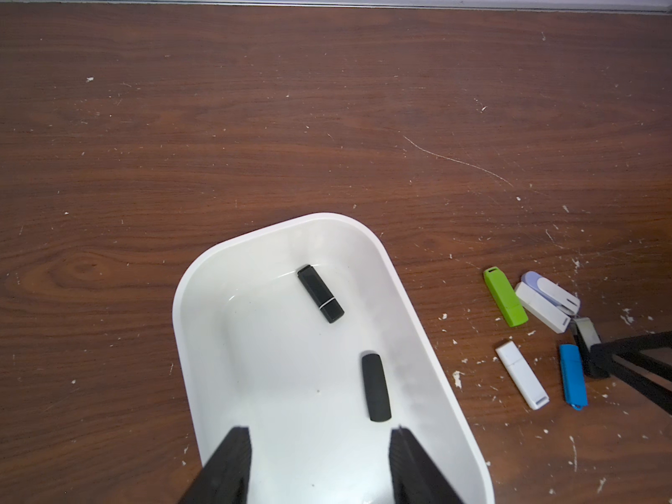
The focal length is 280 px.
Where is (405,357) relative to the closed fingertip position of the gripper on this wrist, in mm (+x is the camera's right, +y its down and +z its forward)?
(61, 26, 139)

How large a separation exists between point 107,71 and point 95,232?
8.40 inches

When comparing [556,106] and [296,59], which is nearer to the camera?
[296,59]

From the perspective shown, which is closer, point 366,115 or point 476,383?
point 476,383

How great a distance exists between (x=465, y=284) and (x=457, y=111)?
0.768 ft

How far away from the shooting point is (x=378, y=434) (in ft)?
0.768

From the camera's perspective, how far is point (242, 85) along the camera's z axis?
0.369 metres

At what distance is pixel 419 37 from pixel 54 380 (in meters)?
0.590

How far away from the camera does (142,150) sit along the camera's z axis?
1.026 feet

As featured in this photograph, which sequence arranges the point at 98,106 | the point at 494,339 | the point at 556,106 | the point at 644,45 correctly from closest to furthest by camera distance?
the point at 494,339, the point at 98,106, the point at 556,106, the point at 644,45

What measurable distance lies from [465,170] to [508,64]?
218 millimetres

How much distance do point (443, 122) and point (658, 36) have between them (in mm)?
480

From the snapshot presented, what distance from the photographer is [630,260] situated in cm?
34.7

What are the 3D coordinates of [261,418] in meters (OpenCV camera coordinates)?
(-0.063, 0.130, 0.225)

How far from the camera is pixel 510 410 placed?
0.261m

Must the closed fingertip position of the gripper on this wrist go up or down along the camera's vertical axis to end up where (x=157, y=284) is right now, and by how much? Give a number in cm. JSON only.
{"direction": "up", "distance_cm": 2.6}

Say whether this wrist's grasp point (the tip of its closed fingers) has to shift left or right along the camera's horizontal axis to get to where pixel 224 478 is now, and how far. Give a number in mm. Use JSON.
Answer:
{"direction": "left", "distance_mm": 23}

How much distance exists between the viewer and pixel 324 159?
1.119 ft

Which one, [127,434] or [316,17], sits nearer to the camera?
[127,434]

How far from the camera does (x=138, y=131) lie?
0.322 m

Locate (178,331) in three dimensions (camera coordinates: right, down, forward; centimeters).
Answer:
(-10.7, 5.0, 18.3)

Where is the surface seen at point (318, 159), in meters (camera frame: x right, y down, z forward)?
(-0.022, -0.101, 0.340)

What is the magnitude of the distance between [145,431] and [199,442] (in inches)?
3.60

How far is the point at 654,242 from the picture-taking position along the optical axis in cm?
36.3

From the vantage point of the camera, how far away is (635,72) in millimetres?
492

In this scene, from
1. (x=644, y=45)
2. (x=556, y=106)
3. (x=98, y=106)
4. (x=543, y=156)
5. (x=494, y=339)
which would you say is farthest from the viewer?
(x=644, y=45)

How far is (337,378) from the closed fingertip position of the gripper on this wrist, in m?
0.161
